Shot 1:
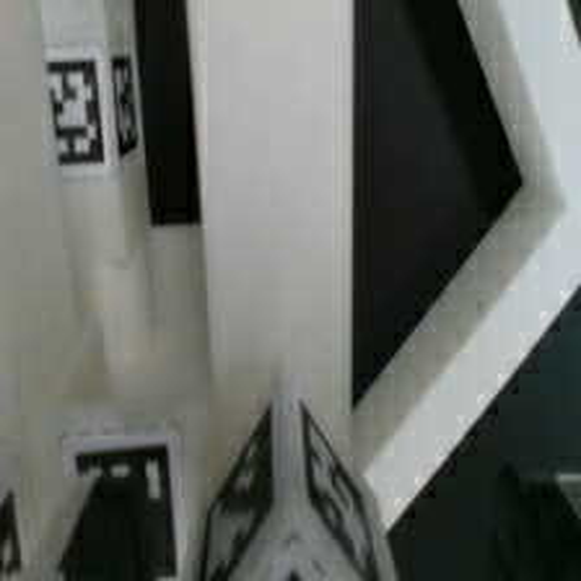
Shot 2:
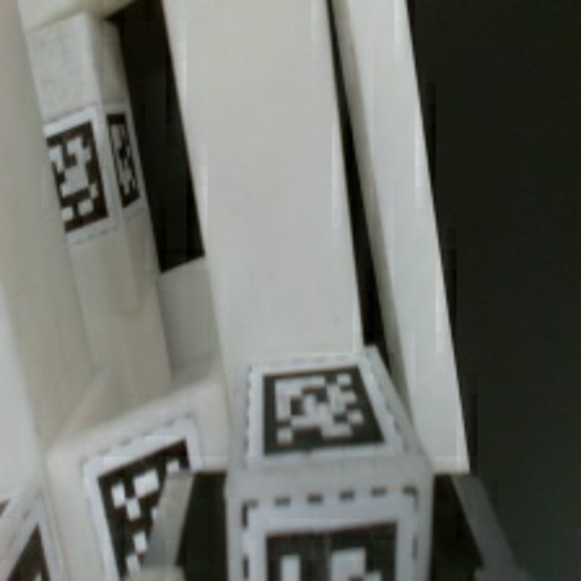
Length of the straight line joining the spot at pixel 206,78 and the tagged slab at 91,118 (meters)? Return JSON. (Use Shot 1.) {"estimate_m": 0.087}
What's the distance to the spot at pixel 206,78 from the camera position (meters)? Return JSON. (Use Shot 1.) {"estimate_m": 0.079}
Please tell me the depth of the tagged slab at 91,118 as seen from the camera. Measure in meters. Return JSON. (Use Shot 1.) {"estimate_m": 0.146}
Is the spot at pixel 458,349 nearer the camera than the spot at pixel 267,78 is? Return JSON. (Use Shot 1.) {"estimate": false}
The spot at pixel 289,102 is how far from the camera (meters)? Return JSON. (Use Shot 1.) {"estimate_m": 0.081}
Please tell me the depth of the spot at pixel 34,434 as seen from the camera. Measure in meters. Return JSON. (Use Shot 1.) {"estimate_m": 0.089}
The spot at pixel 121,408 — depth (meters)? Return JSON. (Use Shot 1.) {"estimate_m": 0.093}
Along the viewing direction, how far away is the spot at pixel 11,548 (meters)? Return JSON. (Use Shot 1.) {"estimate_m": 0.085}
